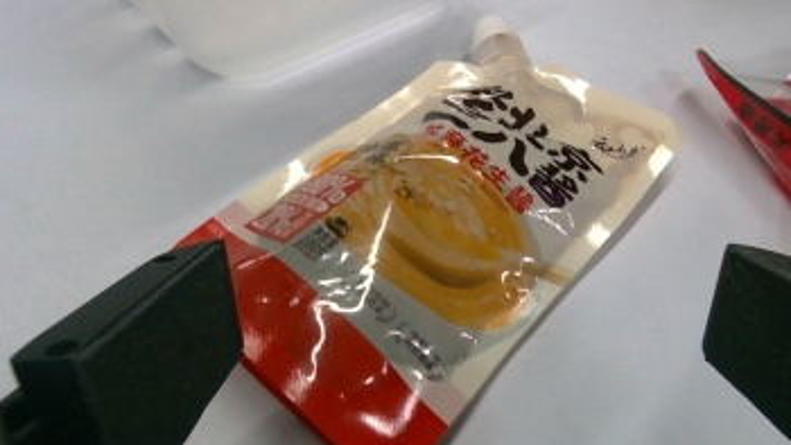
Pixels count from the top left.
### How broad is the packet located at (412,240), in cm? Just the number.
9.2

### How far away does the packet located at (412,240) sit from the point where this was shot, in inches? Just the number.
5.3

